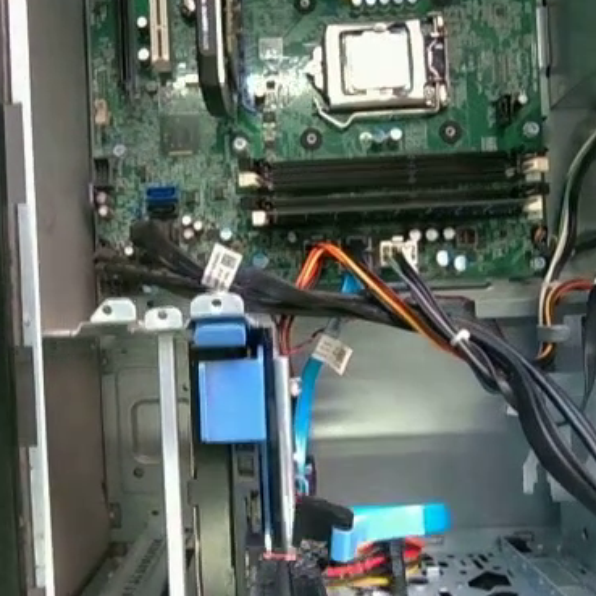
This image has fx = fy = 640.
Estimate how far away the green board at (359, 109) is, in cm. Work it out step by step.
True span: about 24.0 cm
Endpoints: (96, 109), (540, 109)
Span in the image = 540 - 96 = 444 px
Distance from the camera = focal length * true span / span in the image = 640 * 24.0 / 444 = 34.6 cm
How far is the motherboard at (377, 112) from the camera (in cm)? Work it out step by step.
True span: about 24.2 cm
Endpoints: (94, 112), (541, 112)
Span in the image = 541 - 94 = 447 px
Distance from the camera = focal length * true span / span in the image = 640 * 24.2 / 447 = 34.6 cm
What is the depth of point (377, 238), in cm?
34.1
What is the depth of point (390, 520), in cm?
17.3
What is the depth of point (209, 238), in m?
0.348
